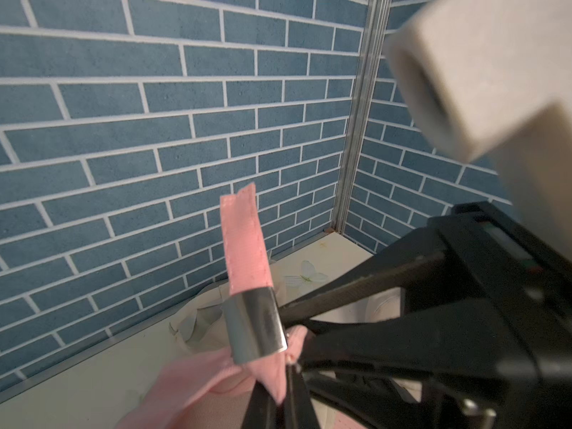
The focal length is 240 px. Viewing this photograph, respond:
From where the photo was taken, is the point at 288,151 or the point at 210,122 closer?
the point at 210,122

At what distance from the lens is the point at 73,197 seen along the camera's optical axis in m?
0.313

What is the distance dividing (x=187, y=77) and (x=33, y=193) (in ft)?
0.801

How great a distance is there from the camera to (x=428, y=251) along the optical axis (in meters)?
0.088

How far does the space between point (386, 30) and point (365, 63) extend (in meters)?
0.064

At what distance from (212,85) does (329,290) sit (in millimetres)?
392

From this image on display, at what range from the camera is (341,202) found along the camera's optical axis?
741mm

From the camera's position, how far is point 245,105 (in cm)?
44.2

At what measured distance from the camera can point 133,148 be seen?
34.3cm

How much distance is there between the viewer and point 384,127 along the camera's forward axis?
23.94 inches

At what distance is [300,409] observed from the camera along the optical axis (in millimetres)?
64

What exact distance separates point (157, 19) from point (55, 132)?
7.11 inches

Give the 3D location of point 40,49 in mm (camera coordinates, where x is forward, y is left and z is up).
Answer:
(252, 257, 162)

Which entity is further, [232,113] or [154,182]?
[232,113]

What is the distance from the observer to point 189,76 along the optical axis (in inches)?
14.25

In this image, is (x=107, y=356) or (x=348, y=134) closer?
(x=107, y=356)

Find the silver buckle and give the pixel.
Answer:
(256, 326)

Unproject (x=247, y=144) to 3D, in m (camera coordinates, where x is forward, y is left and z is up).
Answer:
(0.477, 0.076, 0.127)
